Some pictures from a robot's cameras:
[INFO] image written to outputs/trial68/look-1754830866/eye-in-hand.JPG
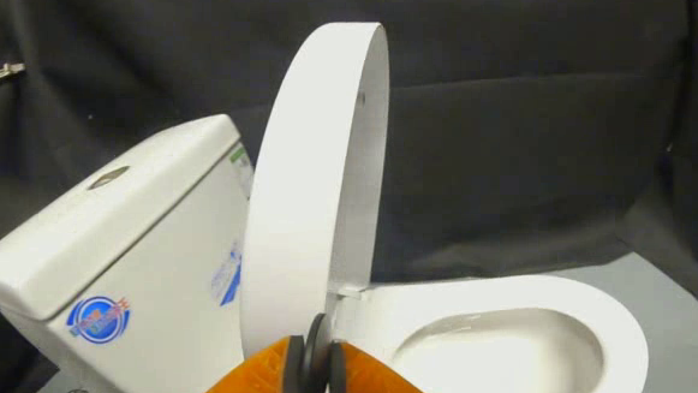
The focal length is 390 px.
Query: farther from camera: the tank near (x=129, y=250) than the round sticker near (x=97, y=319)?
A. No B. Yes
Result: B.
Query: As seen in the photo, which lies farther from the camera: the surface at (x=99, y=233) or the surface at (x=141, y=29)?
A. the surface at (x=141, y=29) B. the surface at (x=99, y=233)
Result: A.
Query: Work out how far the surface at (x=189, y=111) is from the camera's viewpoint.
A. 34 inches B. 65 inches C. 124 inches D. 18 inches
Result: A.
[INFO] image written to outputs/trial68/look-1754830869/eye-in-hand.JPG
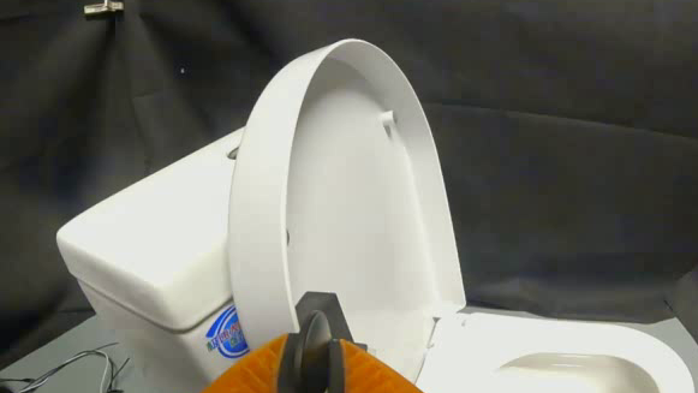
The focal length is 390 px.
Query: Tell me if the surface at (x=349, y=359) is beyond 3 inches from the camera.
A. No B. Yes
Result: B.
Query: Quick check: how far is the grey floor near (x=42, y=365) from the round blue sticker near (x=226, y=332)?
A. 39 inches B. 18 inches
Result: A.
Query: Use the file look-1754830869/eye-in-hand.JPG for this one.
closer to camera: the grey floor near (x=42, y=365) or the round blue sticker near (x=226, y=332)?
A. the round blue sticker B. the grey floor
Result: A.
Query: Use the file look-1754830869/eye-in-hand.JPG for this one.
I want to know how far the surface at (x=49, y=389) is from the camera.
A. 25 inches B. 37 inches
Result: A.
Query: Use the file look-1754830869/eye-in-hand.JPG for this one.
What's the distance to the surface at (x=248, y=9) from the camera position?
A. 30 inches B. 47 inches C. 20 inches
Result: A.
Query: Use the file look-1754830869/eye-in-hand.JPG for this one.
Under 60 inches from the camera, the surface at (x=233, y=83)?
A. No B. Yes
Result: B.
